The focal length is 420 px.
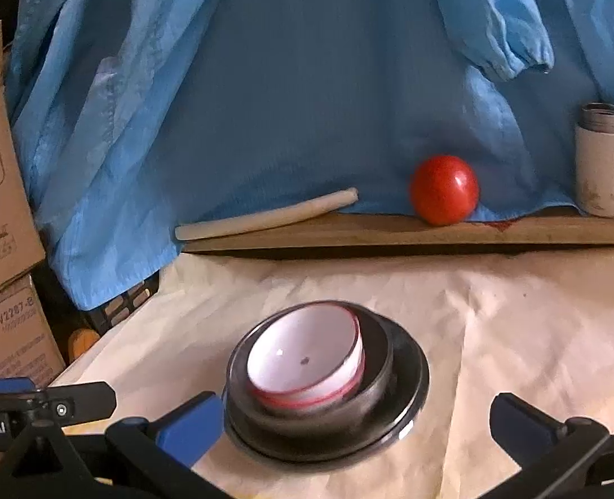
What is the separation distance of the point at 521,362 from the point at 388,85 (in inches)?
11.84

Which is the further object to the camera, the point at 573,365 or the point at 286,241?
the point at 286,241

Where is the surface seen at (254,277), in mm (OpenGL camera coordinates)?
(-69, -36, -542)

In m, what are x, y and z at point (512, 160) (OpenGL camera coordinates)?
(0.217, 0.100, -0.404)

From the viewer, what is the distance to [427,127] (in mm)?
413

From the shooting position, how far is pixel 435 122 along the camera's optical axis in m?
0.40

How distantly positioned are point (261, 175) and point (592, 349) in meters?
0.41

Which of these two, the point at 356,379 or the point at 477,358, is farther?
the point at 477,358

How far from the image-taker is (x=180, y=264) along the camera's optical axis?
552 mm

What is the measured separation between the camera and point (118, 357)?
1.414ft

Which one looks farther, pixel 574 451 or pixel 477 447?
pixel 477 447

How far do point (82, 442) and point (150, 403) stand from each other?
322 millimetres

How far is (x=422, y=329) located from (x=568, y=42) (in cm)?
32.7

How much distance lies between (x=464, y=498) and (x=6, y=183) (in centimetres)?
48.3

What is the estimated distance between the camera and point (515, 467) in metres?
0.22

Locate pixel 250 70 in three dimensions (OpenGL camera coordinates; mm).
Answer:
(-70, 209, -456)

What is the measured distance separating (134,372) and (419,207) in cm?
34.9

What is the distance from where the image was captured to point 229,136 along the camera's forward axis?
496 millimetres

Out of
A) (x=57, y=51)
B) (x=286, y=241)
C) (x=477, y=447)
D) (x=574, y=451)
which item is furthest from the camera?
(x=286, y=241)

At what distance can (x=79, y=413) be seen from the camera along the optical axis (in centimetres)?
16.9

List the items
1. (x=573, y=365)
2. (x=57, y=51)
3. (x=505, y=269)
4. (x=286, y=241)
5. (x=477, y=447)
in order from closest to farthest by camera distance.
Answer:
1. (x=477, y=447)
2. (x=573, y=365)
3. (x=57, y=51)
4. (x=505, y=269)
5. (x=286, y=241)

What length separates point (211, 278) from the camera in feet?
1.81

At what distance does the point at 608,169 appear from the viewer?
0.32 m
